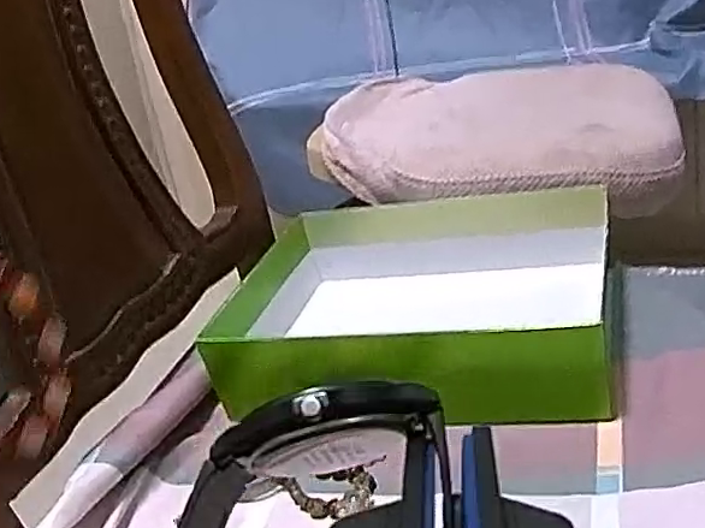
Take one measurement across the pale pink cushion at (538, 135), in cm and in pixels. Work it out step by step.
Real span ~ 39.1 cm
Endpoints: (320, 126), (683, 142)
Span in the image = sqrt((683 - 320)**2 + (142 - 126)**2) = 363 px
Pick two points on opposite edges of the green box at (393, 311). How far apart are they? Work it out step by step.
Real span ~ 29.9 cm
Endpoints: (213, 318), (607, 303)
Span in the image = sqrt((607 - 213)**2 + (318 - 303)**2) = 394 px
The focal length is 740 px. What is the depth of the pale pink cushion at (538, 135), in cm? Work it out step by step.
Distance from the camera = focal length * real span / span in the image = 740 * 39.1 / 363 = 79.7 cm
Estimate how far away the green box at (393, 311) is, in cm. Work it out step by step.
Distance from the camera = focal length * real span / span in the image = 740 * 29.9 / 394 = 56.2 cm
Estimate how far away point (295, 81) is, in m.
1.231
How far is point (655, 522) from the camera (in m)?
0.366
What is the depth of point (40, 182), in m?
0.431
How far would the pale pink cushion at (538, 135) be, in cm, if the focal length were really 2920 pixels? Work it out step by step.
Distance from the camera = focal length * real span / span in the image = 2920 * 39.1 / 363 = 314.5 cm
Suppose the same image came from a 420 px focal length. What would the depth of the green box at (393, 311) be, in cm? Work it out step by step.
Distance from the camera = focal length * real span / span in the image = 420 * 29.9 / 394 = 31.9 cm
